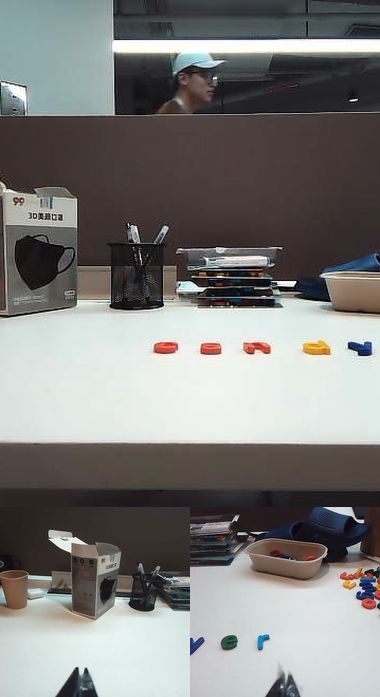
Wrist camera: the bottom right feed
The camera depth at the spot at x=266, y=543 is 54.6 centimetres.
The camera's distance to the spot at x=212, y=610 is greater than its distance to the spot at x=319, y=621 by 5.1 centimetres.
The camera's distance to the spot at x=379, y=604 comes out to 35.3 centimetres.
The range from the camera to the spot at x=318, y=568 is 45.2 centimetres.
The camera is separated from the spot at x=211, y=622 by 35.8 centimetres.
